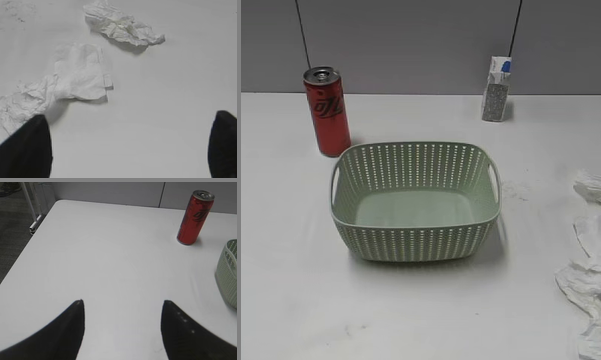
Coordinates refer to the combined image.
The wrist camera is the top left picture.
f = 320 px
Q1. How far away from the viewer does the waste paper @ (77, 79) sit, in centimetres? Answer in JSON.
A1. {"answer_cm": 38.2}

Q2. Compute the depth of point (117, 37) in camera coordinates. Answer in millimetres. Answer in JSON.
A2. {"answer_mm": 426}

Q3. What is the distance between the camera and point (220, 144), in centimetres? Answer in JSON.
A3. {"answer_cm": 10.8}

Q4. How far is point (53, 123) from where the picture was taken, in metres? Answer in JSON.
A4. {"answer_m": 0.352}

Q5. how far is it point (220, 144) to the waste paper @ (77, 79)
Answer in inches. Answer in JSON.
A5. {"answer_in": 11.3}

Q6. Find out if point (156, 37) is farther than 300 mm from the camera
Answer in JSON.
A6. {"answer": true}

